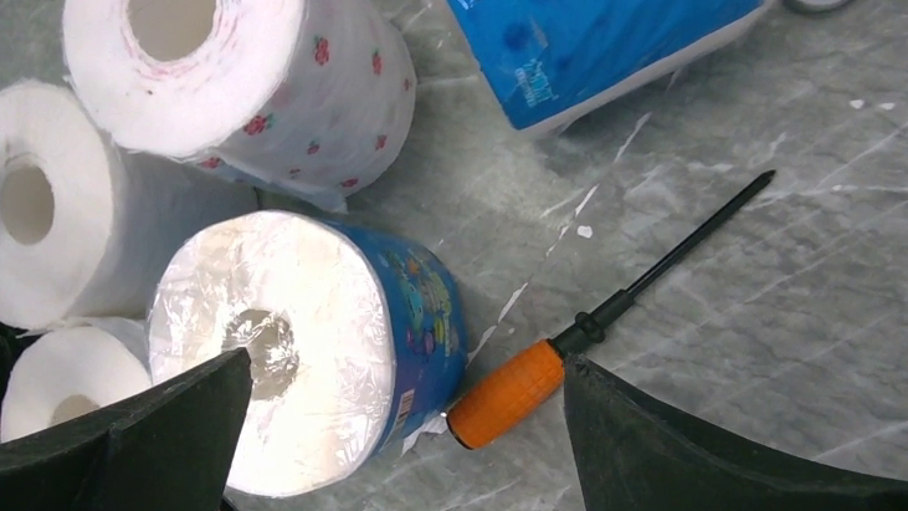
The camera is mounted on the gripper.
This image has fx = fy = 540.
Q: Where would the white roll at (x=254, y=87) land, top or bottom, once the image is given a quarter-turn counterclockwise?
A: bottom
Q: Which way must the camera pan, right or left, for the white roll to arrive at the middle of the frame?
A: left
